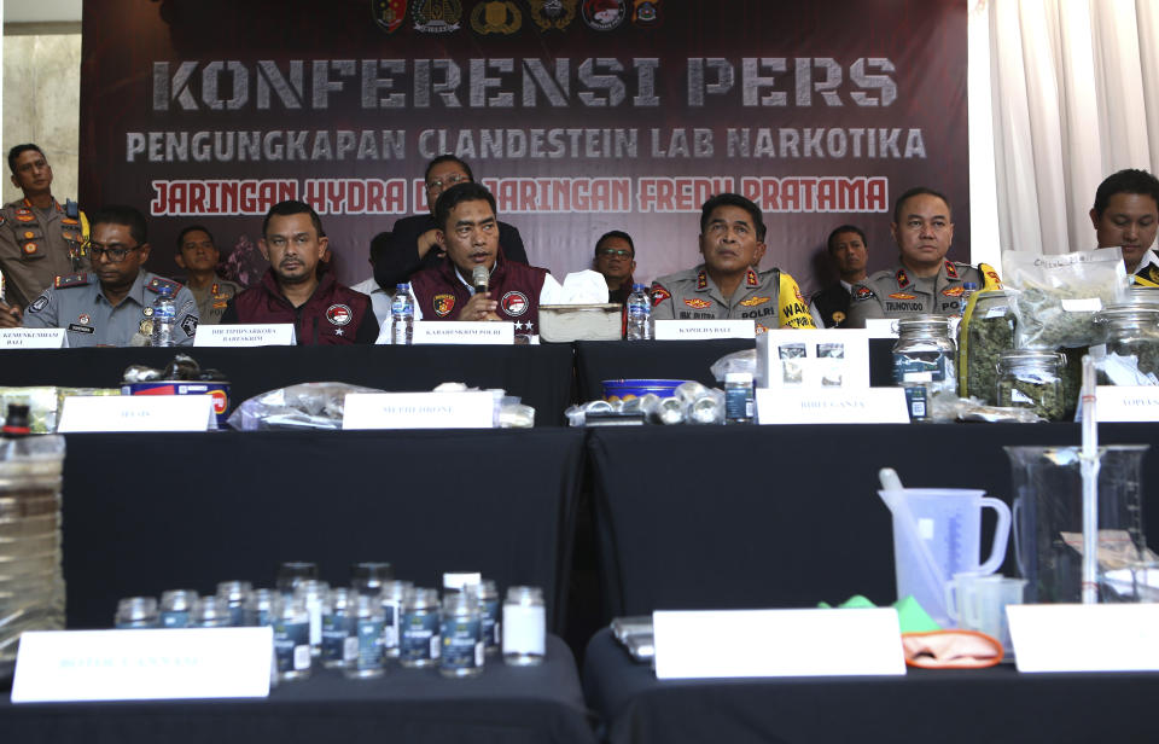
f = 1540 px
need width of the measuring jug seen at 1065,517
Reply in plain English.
From the image, the width of the measuring jug seen at 1065,517 is estimated at 0.18 m.

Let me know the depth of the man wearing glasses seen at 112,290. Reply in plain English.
From the lens, the man wearing glasses seen at 112,290 is about 4.54 m away.

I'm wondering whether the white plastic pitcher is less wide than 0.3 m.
Yes

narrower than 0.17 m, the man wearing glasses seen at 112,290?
No

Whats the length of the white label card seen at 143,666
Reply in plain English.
The physical length of the white label card seen at 143,666 comes to roughly 0.29 m.

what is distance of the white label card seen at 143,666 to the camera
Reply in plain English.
Seen from the camera, the white label card seen at 143,666 lies at a depth of 1.78 m.

